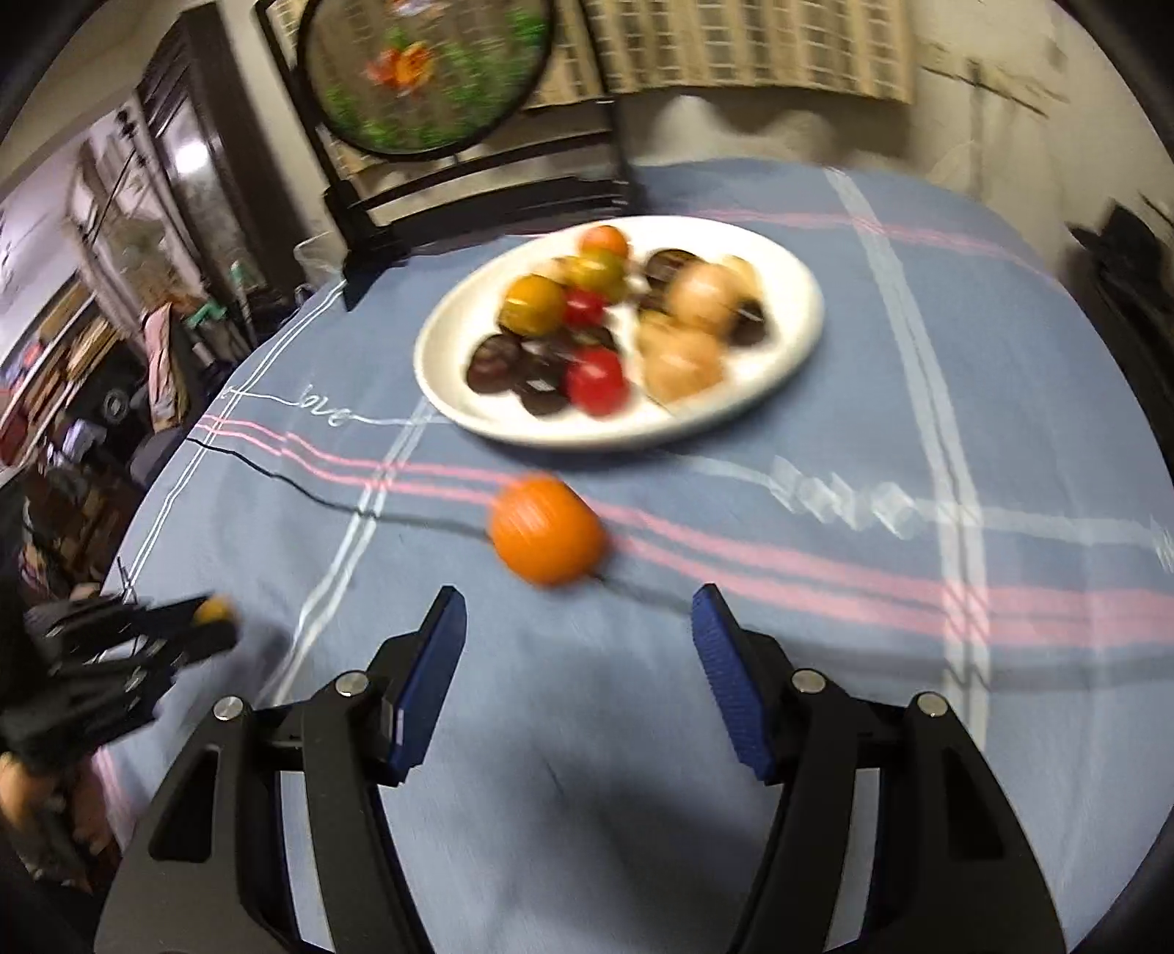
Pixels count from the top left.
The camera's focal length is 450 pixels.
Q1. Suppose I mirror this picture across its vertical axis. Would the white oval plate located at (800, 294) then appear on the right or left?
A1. left

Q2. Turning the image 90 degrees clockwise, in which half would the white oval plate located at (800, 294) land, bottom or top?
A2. bottom

